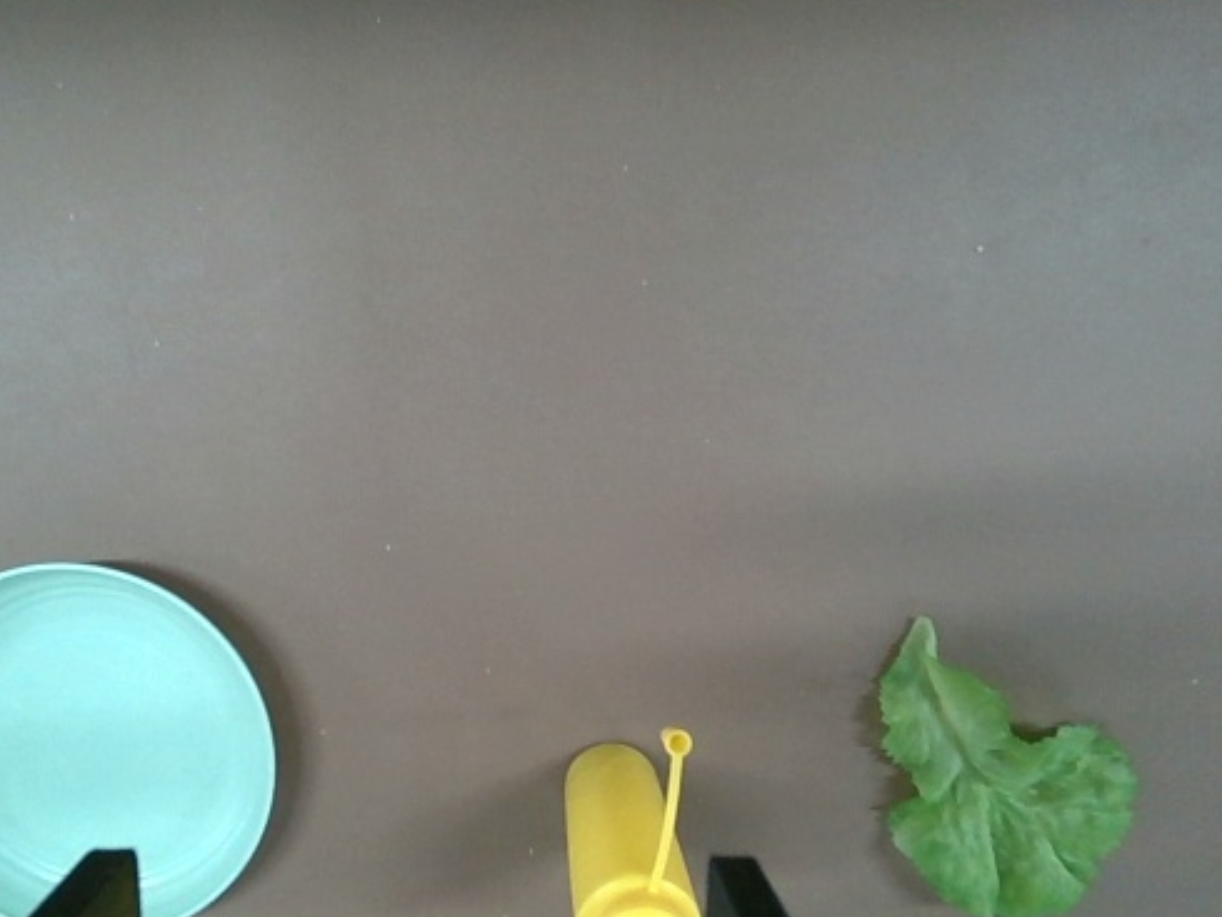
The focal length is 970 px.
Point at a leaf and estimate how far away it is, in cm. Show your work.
Position in the image: (1015, 820)
Edges: (887, 727), (1099, 865)
Apparent size = √((1099 - 887)² + (865 - 727)²) = 253 px
True size ≈ 13.3 cm
Depth = focal length · true size / apparent size = 970 · 13.3 / 253 = 51.0 cm
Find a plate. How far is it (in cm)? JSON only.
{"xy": [71, 710], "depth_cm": 49.3}
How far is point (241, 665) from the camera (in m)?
0.469
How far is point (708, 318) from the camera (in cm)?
45.8
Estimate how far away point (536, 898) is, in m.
0.508
